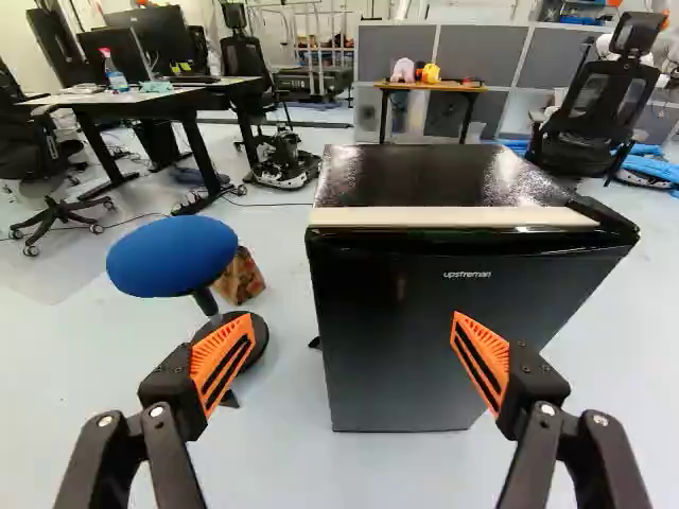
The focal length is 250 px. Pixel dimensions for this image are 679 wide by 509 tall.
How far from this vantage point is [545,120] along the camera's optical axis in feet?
5.392

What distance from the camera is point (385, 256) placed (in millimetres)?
345

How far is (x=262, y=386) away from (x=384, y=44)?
10.193ft

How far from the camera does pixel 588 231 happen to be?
334 millimetres

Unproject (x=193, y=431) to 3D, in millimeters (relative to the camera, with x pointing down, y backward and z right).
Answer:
(77, -117, -72)

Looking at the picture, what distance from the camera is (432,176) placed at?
0.474m

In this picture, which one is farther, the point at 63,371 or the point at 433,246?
the point at 63,371

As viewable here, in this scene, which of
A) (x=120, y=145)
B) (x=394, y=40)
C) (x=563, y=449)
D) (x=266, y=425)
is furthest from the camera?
(x=120, y=145)

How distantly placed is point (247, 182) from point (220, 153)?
3.278 feet

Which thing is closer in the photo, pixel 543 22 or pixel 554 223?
pixel 554 223

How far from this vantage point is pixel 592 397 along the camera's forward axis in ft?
3.002

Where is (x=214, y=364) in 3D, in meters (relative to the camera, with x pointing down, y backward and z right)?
(0.052, -0.133, -0.071)

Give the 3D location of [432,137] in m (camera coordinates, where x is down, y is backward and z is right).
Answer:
(-1.466, -2.898, 0.948)

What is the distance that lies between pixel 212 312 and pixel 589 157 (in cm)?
220.1

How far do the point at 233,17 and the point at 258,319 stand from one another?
2.641 metres

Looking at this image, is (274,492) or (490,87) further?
(490,87)

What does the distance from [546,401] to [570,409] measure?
44.75 inches

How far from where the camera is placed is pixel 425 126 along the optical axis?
2.847 meters

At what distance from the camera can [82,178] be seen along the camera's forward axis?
2446mm

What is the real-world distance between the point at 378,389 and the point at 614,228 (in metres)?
0.544

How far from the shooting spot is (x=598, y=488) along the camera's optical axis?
0.081 meters

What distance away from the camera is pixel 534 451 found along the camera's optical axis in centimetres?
8.9

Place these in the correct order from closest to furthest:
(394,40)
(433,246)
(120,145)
(433,246)
(394,40)
(120,145)
